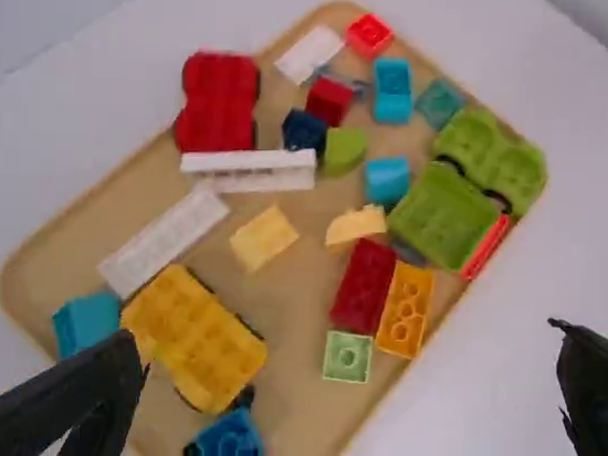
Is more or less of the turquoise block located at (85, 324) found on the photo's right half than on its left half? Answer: Less.
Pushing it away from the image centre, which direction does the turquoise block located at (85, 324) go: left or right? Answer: Left.
